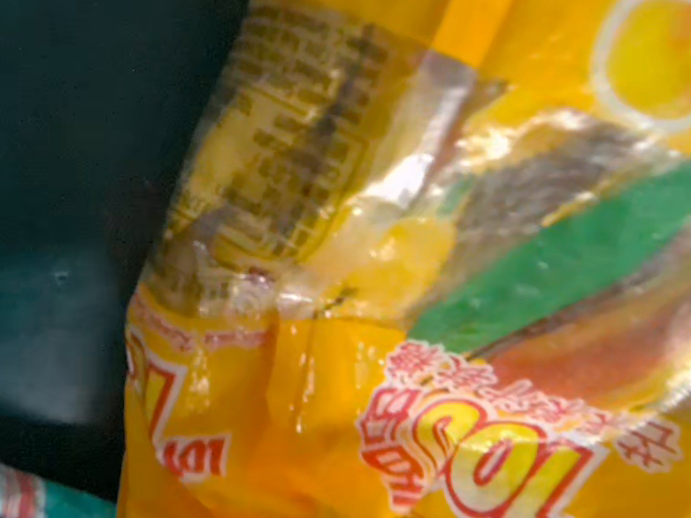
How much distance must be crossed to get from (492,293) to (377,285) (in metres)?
0.021

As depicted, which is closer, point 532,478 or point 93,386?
point 93,386

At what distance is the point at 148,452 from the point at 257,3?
2.92 inches

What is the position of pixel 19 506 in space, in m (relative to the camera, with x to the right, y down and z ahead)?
(-0.064, 0.045, 0.108)

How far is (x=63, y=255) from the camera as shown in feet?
0.366

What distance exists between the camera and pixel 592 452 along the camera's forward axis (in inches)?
5.62

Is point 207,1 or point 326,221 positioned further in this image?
point 207,1

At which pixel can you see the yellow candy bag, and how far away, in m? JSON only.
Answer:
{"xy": [564, 120], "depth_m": 0.088}

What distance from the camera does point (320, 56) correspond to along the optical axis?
85mm

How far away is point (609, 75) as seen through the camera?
87 millimetres

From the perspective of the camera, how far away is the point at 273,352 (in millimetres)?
98

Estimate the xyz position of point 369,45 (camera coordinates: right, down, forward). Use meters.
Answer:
(0.003, -0.027, 0.082)

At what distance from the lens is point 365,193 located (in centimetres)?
8.5

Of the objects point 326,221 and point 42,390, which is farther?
point 42,390

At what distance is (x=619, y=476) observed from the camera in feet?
0.469

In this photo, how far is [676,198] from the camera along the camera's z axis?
0.331ft
